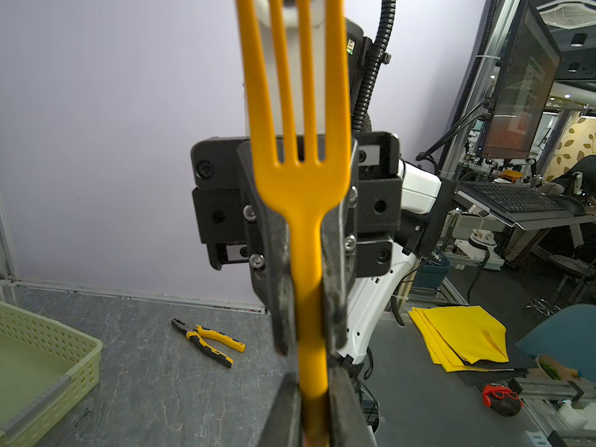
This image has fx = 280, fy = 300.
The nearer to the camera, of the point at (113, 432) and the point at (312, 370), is the point at (312, 370).
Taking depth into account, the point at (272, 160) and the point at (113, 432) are 22.5 inches apart.
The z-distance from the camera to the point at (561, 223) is 24.4 inches.
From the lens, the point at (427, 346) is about 28.2 inches away.
